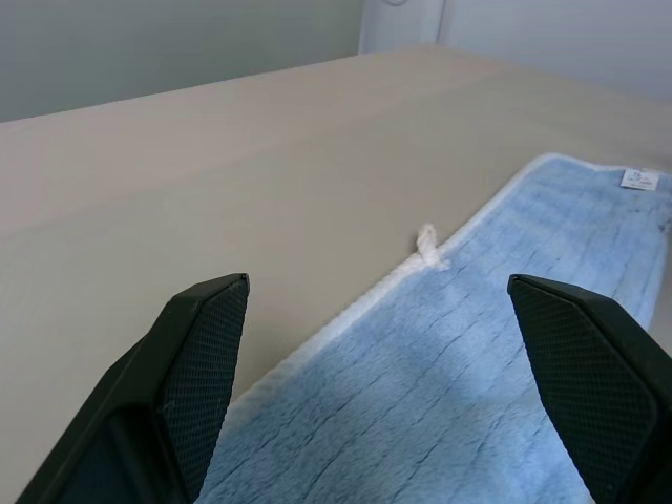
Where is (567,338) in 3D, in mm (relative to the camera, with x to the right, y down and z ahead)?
(44, 16, 79)

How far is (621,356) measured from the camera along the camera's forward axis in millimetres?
64

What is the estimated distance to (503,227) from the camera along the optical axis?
283 millimetres

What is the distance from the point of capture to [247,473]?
0.146m

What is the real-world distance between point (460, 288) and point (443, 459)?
10.0 centimetres

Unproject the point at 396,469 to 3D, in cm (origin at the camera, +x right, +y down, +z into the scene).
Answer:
(2.2, 7.9, 15.0)

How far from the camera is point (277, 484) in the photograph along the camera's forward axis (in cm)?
14.3

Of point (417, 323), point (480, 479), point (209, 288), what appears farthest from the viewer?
point (417, 323)

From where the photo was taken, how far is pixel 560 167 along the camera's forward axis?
36.4cm

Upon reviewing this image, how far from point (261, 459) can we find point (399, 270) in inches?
5.05

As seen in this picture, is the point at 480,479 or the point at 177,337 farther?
the point at 480,479

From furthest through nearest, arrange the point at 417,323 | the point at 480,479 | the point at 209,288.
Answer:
the point at 417,323 → the point at 480,479 → the point at 209,288

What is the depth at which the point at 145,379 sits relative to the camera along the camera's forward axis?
6.0 centimetres

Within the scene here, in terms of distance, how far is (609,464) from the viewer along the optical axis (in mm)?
67

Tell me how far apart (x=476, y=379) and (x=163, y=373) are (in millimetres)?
155

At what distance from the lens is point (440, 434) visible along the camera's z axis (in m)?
0.162

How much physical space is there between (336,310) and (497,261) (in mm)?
107

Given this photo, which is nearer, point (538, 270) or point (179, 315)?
point (179, 315)

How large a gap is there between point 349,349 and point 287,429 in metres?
0.048

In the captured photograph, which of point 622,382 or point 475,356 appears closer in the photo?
point 622,382

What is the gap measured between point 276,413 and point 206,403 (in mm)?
100

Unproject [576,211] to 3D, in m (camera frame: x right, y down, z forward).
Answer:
(0.181, -0.032, 0.309)

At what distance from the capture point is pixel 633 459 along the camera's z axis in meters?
0.061
